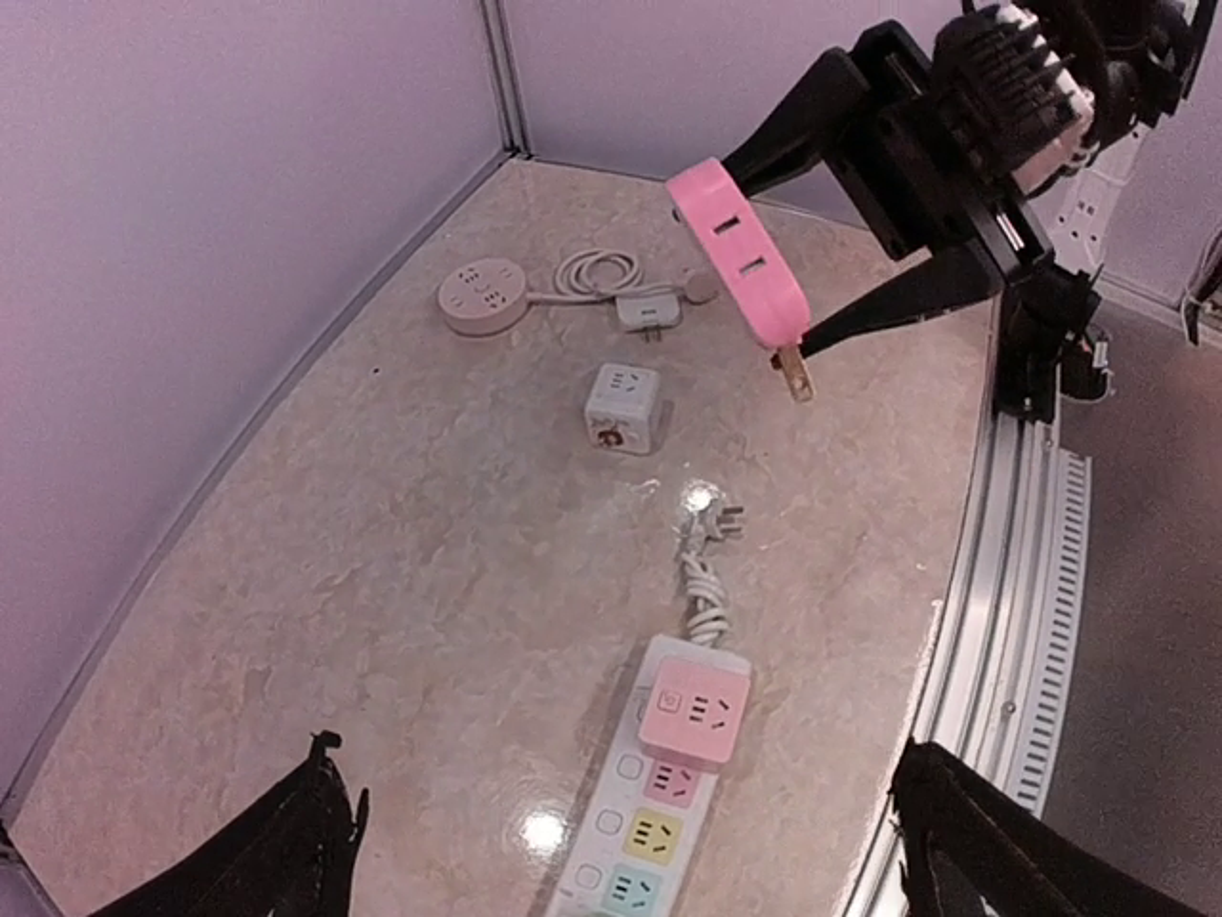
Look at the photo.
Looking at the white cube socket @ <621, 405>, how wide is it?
2.5 inches.

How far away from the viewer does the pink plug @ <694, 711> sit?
15.6 inches.

